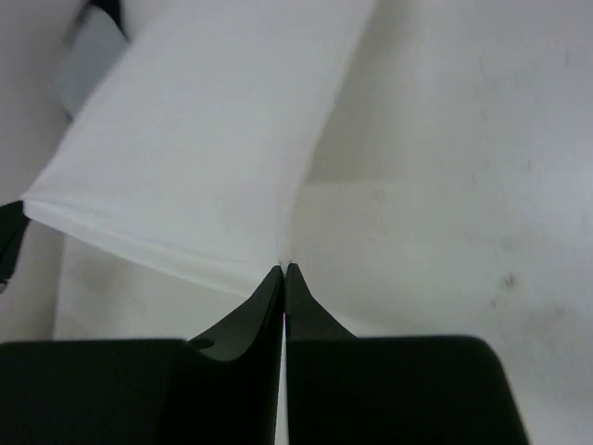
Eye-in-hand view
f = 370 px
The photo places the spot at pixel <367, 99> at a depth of 30.0 centimeters.
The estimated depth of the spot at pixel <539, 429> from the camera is 21.8 centimeters.
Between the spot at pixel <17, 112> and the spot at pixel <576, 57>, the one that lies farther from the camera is the spot at pixel <17, 112>.
